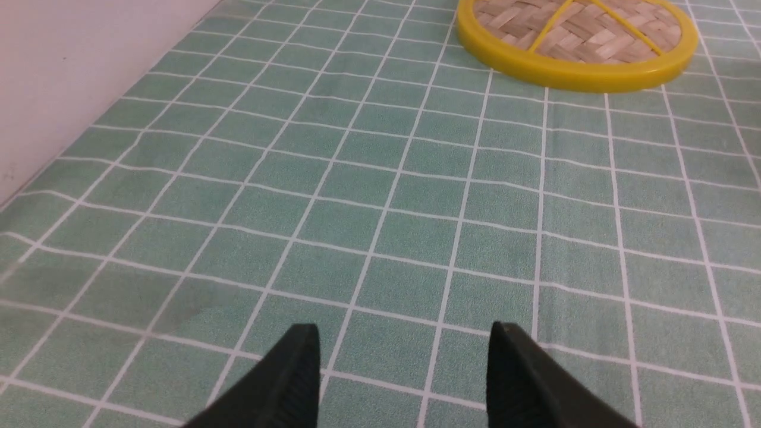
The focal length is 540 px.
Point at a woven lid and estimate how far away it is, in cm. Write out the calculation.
Pixel: (593, 31)
Opposite edges: (489, 31), (681, 31)
Size in the image = 681 - 489 = 192 px
Actual size ≈ 18.4 cm
Distance = focal length × actual size / size in the image = 540 × 18.4 / 192 = 51.8 cm
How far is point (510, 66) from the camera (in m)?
0.485
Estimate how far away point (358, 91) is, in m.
0.468
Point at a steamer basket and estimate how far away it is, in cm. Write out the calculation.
Pixel: (574, 45)
Opposite edges: (464, 46), (696, 46)
Size in the image = 696 - 464 = 232 px
Actual size ≈ 21.4 cm
Distance = focal length × actual size / size in the image = 540 × 21.4 / 232 = 49.8 cm
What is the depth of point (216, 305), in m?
0.304
